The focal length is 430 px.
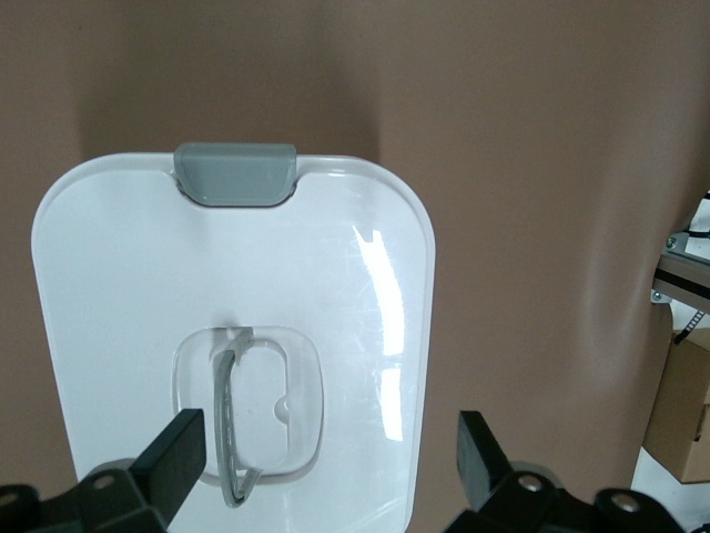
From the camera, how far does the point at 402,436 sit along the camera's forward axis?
0.304 metres

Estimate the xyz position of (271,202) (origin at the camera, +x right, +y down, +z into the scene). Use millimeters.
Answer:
(-48, -38, 237)

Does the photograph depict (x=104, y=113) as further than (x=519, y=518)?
Yes

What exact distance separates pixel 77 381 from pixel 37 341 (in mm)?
201

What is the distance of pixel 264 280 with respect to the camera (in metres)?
0.254

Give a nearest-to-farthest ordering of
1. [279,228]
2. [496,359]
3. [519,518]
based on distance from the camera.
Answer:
[519,518], [279,228], [496,359]

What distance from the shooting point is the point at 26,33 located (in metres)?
0.334

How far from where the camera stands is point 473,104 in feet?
1.288

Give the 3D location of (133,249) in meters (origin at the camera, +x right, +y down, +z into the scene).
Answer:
(-0.125, -0.012, 0.238)

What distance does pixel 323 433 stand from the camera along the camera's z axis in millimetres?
297

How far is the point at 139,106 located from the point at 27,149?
10.0 centimetres

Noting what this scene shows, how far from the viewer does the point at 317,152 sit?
39.2cm

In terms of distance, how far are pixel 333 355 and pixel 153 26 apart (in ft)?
0.983

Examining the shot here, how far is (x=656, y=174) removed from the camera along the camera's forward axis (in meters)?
0.431

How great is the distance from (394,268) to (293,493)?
0.182m

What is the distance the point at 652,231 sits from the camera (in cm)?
44.5

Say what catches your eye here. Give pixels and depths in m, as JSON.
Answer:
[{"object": "handle", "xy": [224, 416], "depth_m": 0.267}, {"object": "clip", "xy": [236, 171], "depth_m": 0.231}, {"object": "cardboard box", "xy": [682, 422], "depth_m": 0.493}, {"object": "lid", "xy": [122, 289], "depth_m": 0.244}]

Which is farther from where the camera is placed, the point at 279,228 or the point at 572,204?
the point at 572,204
